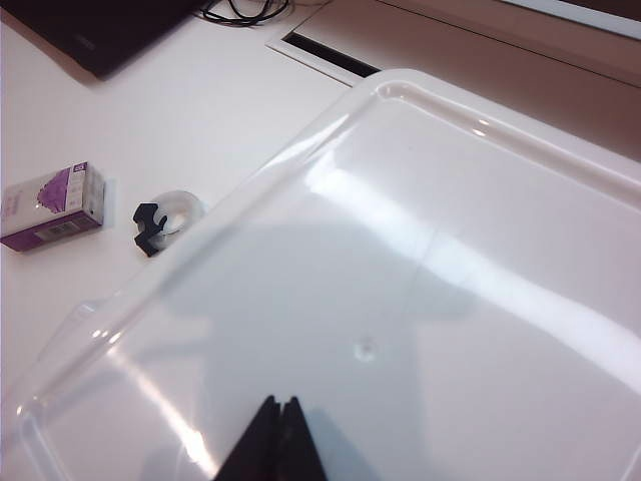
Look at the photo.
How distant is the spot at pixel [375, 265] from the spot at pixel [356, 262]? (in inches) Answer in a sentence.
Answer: The 3D distance between the spot at pixel [356, 262] and the spot at pixel [375, 265] comes to 0.5 inches.
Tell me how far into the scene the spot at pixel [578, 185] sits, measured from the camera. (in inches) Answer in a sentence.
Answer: From the viewpoint of this photo, the spot at pixel [578, 185] is 11.6 inches away.
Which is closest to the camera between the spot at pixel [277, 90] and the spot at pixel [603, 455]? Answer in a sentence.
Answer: Between the spot at pixel [603, 455] and the spot at pixel [277, 90], the nearer to the camera turns out to be the spot at pixel [603, 455].
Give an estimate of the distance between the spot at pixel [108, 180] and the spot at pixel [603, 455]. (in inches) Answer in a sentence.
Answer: In the real scene, the spot at pixel [108, 180] and the spot at pixel [603, 455] are separated by 16.0 inches, point to point.
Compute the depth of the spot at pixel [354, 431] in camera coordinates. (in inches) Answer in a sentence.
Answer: The range from the camera to the spot at pixel [354, 431] is 9.4 inches.
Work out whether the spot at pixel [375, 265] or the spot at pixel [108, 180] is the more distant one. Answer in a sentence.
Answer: Of the spot at pixel [375, 265] and the spot at pixel [108, 180], the one farther from the camera is the spot at pixel [108, 180].
